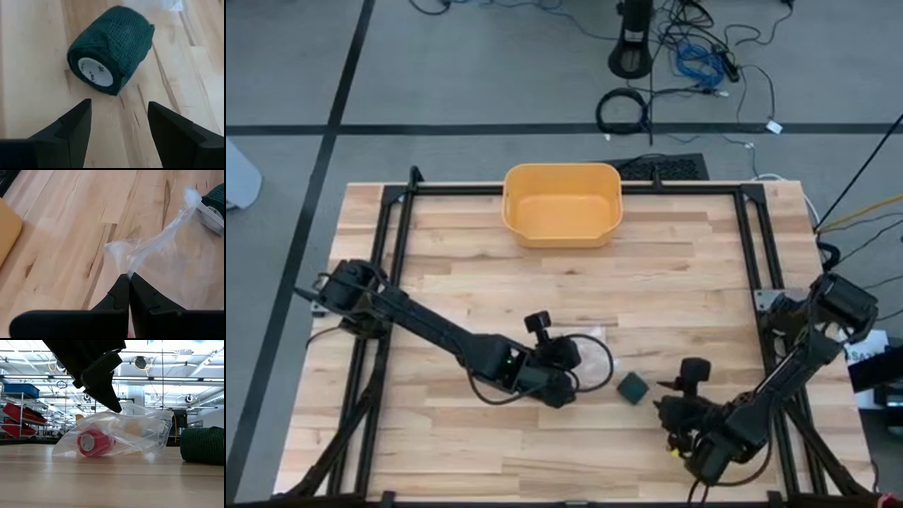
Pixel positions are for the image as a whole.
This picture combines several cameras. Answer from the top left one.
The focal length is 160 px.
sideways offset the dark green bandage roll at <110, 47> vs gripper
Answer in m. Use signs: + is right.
-0.008
